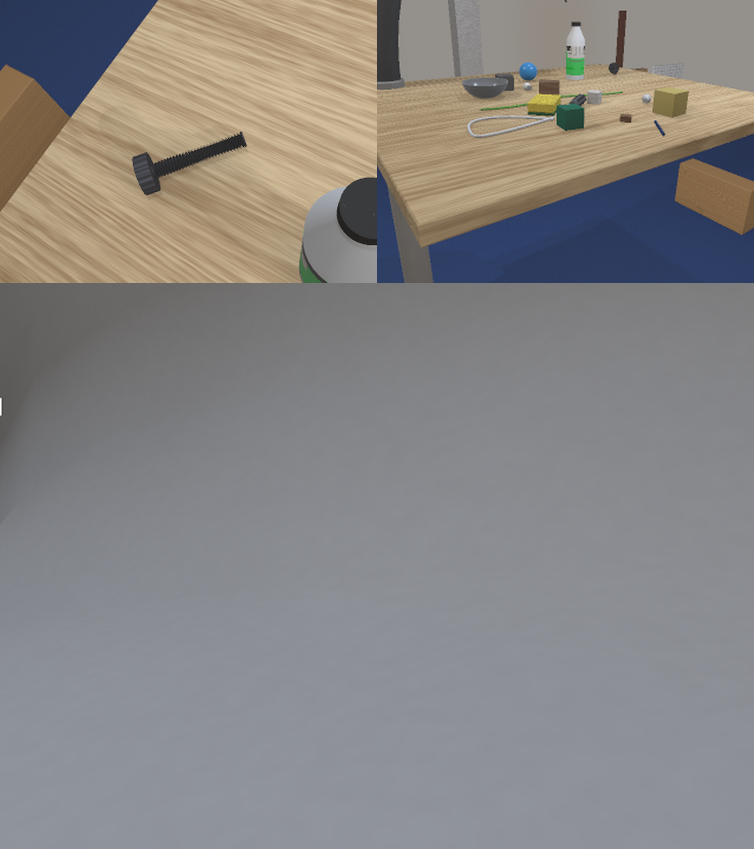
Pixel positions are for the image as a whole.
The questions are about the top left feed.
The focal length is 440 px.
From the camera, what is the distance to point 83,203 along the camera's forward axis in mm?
433

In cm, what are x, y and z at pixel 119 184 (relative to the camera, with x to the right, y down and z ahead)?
(-6.8, 4.2, 43.5)

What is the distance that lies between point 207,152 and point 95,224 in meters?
0.13

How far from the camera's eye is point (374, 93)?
421 mm

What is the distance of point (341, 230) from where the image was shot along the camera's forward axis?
0.22m

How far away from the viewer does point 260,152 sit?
1.373 feet

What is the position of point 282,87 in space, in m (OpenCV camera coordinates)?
(0.094, -0.054, 0.444)

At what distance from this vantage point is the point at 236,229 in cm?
39.2

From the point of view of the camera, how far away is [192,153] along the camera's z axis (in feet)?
1.32

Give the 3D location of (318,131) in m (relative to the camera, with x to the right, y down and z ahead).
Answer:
(0.122, -0.010, 0.416)

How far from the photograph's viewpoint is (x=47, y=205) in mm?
440

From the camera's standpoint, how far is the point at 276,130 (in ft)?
1.40

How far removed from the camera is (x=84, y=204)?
43.3 centimetres

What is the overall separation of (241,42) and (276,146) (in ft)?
0.42
